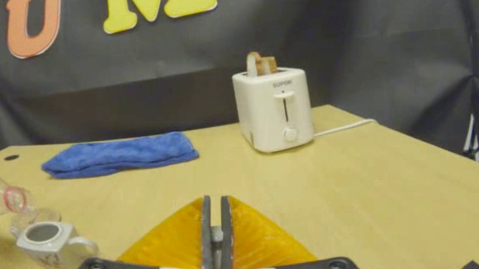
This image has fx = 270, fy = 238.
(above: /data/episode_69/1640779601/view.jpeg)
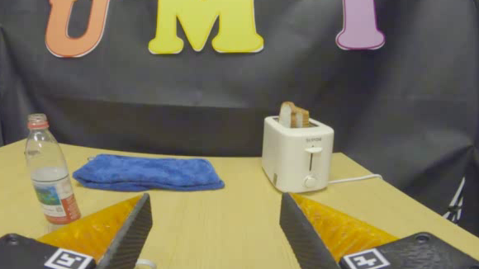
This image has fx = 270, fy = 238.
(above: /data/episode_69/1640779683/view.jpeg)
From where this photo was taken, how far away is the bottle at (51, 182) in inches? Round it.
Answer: Roughly 11 inches from the viewpoint.
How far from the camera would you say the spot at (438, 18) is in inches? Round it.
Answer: Somewhere near 22 inches.
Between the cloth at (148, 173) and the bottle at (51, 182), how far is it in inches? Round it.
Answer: About 13 inches, straight-line.
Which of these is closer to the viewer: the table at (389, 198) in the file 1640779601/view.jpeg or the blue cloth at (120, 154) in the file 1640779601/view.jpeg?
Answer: Going with the table.
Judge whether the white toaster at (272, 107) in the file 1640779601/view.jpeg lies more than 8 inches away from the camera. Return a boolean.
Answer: True
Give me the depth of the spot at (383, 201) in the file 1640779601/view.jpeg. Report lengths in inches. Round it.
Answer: I'd say 12 inches.
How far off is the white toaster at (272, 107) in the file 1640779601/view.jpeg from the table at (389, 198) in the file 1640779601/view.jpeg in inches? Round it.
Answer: Around 11 inches.
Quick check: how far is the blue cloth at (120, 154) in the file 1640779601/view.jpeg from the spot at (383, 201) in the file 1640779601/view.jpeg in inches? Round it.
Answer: Close to 20 inches.
